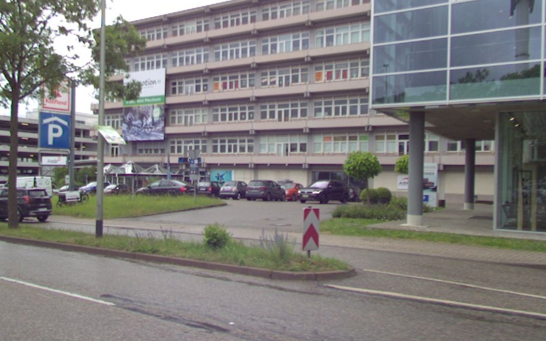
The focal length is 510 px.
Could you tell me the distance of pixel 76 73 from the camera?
14562 mm

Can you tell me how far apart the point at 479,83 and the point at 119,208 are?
1730 cm

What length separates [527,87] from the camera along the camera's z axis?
17429 mm

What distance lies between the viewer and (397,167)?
30.2 meters

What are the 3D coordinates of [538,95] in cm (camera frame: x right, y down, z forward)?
(765, -215, 1648)

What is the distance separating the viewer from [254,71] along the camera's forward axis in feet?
225

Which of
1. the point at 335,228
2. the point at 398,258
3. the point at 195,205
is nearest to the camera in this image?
the point at 398,258

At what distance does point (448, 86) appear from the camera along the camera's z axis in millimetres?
17554

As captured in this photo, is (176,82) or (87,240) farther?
(176,82)

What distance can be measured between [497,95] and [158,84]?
62.2 meters

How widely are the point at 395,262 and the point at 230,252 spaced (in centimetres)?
359

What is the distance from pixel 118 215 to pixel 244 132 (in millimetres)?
44462

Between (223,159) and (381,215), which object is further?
(223,159)

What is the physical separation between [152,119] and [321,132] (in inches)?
1018

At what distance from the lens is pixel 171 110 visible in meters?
74.9

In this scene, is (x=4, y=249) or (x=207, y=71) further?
(x=207, y=71)

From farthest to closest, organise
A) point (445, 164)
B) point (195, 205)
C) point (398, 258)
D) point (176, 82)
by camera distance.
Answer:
1. point (176, 82)
2. point (445, 164)
3. point (195, 205)
4. point (398, 258)

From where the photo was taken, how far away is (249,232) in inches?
733

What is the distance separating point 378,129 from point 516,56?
43006 millimetres

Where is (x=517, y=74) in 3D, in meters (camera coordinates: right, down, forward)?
(7.43, -2.89, 17.26)

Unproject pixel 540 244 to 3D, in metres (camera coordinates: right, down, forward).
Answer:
(6.89, 1.88, 14.73)

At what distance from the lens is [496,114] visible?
1884 centimetres

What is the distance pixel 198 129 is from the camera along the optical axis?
233 ft
